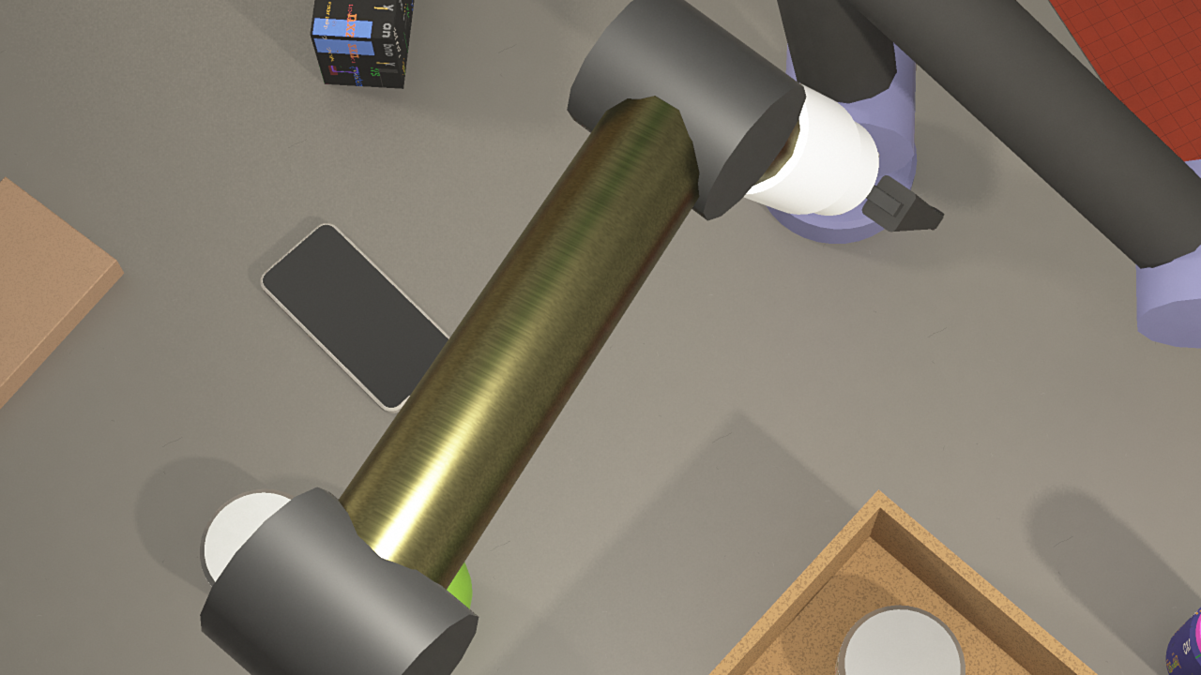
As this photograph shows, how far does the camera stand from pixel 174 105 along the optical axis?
166.1 cm

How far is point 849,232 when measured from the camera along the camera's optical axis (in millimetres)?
1589

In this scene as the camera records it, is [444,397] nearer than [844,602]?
Yes

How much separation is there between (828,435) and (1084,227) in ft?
0.83

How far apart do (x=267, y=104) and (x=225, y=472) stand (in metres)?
0.29

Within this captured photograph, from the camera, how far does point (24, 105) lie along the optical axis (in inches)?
65.48

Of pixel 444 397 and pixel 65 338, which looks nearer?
pixel 444 397

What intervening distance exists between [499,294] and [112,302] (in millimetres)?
713

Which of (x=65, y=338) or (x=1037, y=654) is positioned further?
(x=65, y=338)

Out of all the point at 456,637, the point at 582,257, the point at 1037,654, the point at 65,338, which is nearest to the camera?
the point at 456,637

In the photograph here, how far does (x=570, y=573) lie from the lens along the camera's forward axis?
1.52 meters

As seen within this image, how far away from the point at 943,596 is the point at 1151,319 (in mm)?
246

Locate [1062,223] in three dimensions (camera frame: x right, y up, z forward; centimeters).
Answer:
(34.1, 8.4, 161.4)

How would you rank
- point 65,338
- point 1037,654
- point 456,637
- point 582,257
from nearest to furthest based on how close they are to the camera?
point 456,637, point 582,257, point 1037,654, point 65,338

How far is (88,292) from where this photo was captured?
1.58 metres

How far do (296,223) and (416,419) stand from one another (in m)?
0.72

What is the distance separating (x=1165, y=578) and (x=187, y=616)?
680 millimetres

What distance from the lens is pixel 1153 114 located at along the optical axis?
2.42 metres

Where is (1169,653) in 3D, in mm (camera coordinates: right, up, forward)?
(385, -214, 1480)

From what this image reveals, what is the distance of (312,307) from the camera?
159.1 centimetres

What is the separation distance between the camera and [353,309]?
1590mm

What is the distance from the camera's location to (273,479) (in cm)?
155.3

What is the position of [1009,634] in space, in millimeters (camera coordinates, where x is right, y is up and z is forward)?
(273, -198, 1460)
